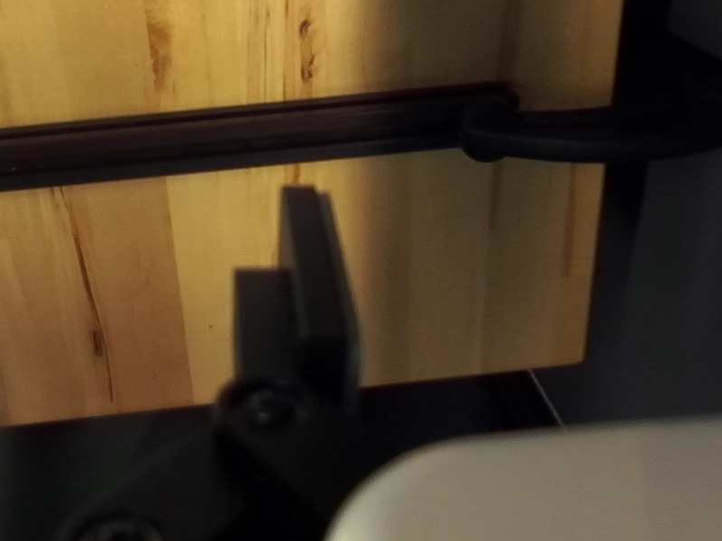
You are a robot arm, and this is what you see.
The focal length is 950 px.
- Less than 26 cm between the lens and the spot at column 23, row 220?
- nope
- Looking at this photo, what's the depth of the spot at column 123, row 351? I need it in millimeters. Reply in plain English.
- In this image, the depth of the spot at column 123, row 351 is roughly 434 mm.
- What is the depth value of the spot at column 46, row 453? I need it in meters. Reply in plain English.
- The range from the camera to the spot at column 46, row 453 is 0.499 m.
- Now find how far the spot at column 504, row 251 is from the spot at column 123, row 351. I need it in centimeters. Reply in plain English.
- Measured point to point, the spot at column 123, row 351 and the spot at column 504, row 251 are 18.1 cm apart.
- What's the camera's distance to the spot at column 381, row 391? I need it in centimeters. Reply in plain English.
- In camera coordinates, the spot at column 381, row 391 has a depth of 49.3 cm.
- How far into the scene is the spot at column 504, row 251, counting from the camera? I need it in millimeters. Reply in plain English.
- In camera coordinates, the spot at column 504, row 251 has a depth of 451 mm.
